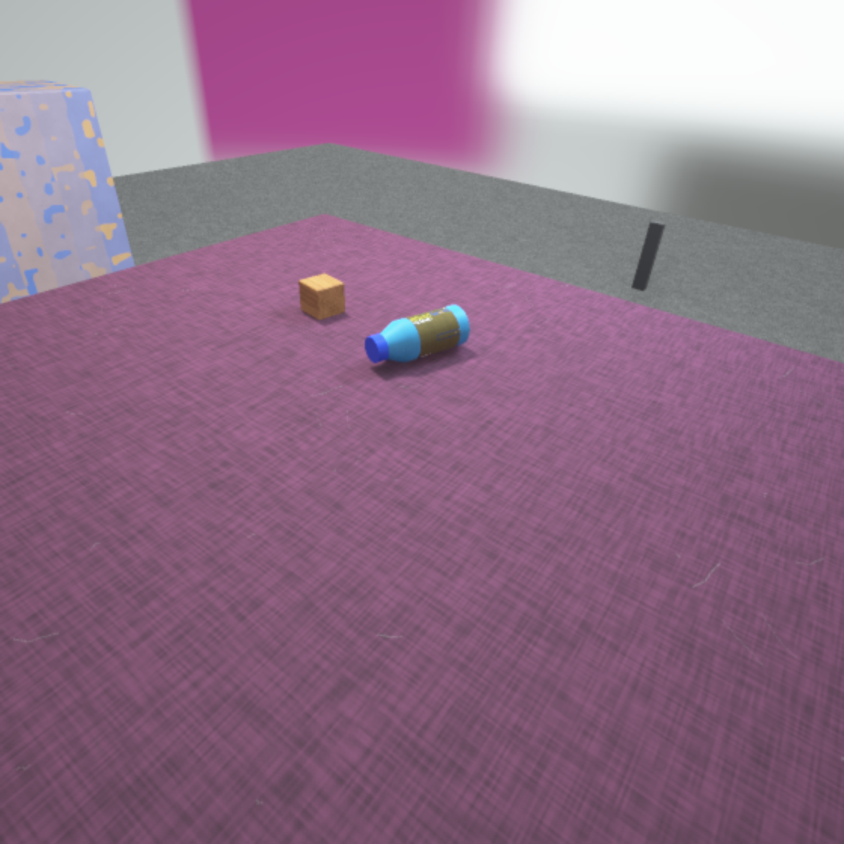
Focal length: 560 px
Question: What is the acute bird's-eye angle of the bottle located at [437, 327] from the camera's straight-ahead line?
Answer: Approximately 51°.

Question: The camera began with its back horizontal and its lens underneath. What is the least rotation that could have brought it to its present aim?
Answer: Approximately 54°.

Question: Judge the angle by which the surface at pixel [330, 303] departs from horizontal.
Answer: Approximately 90°.

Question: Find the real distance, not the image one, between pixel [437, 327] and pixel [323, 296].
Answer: Approximately 169mm.

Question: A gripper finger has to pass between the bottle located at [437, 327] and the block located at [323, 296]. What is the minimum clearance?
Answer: Approximately 116mm.

